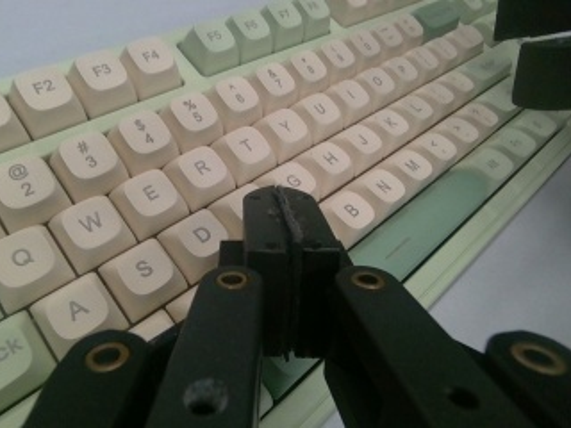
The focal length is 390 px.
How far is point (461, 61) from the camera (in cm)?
19.8
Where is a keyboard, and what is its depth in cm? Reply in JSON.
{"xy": [56, 182], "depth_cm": 10.6}
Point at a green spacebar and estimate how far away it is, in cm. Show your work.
Pixel: (404, 239)
Endpoints: (406, 205), (440, 245)
Apparent span = sqrt((440 - 406)^2 + (245 - 205)^2) = 52 px
Physical span: about 1.7 cm
Distance from the camera = focal length * physical span / apparent span = 390 * 1.7 / 52 = 12.8 cm
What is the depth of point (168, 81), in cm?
13.8
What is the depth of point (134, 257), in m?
0.103
